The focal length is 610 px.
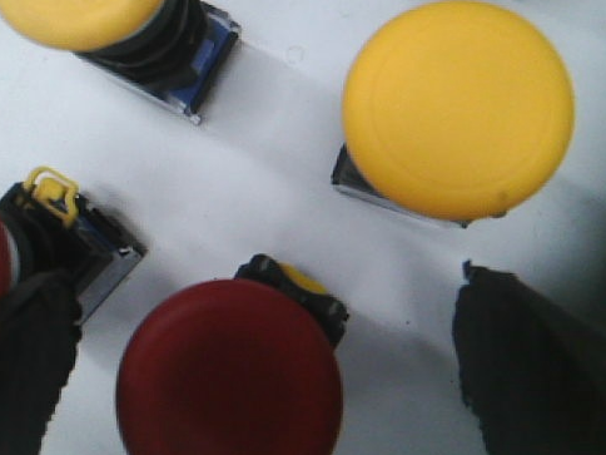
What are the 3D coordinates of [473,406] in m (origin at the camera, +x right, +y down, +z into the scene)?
(0.030, 0.031, 0.115)

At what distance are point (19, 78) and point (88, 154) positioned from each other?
3.4cm

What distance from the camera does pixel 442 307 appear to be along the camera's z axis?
0.176 meters

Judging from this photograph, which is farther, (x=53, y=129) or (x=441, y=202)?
(x=53, y=129)

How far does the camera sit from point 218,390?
10.4cm

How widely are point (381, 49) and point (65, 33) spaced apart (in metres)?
0.058

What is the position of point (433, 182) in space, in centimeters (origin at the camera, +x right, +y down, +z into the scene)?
(2.2, -0.8, 10.3)

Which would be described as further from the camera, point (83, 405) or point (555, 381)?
point (83, 405)

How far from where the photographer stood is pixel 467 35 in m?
0.102

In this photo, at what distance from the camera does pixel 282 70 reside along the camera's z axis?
7.12 inches

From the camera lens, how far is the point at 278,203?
0.179 meters

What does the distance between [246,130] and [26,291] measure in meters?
0.095

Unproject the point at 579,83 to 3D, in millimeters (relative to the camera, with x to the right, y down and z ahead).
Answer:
(78, -41, 176)

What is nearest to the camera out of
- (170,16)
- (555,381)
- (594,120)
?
(555,381)

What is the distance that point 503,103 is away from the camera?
0.334 ft

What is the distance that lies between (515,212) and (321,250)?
5.5cm

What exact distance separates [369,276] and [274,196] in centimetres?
3.6

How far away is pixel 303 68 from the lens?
18.0cm

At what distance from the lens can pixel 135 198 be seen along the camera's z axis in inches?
7.16

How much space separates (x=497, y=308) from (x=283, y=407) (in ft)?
0.128

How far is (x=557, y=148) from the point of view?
0.103m

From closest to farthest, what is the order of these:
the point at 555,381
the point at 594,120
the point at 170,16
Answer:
the point at 555,381
the point at 170,16
the point at 594,120

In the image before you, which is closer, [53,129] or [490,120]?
[490,120]
